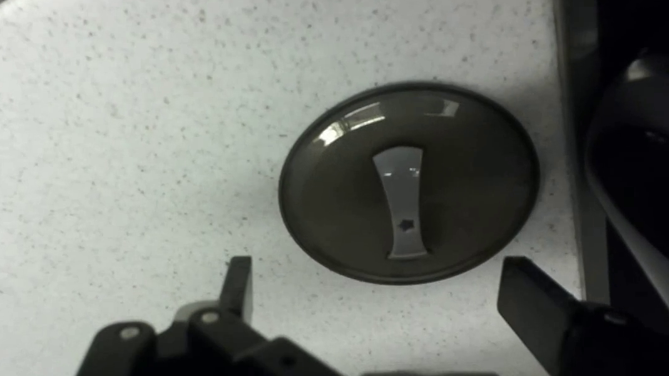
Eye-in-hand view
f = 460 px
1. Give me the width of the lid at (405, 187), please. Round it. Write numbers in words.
eleven centimetres
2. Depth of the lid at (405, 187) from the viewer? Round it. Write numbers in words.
nineteen centimetres
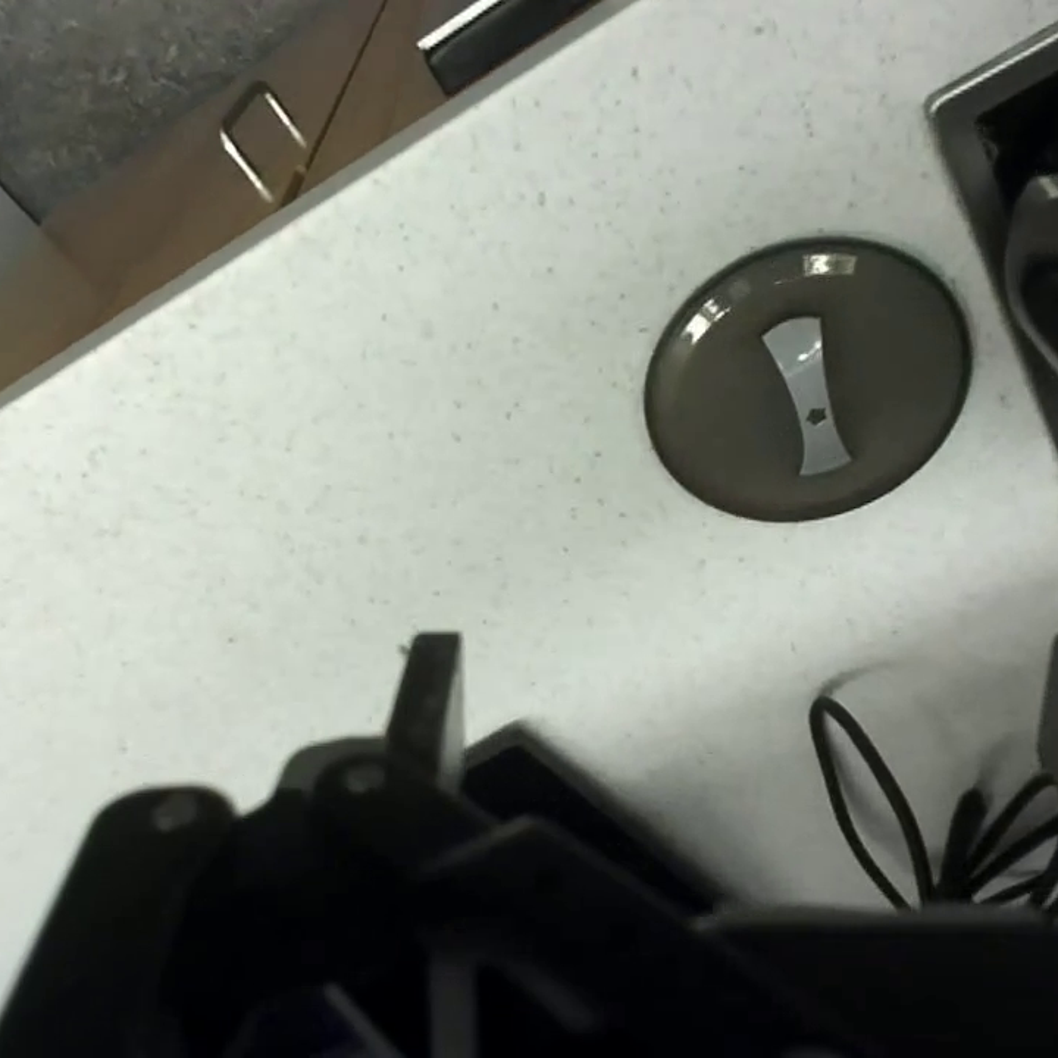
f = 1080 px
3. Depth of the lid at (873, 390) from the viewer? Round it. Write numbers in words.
thirty-seven centimetres
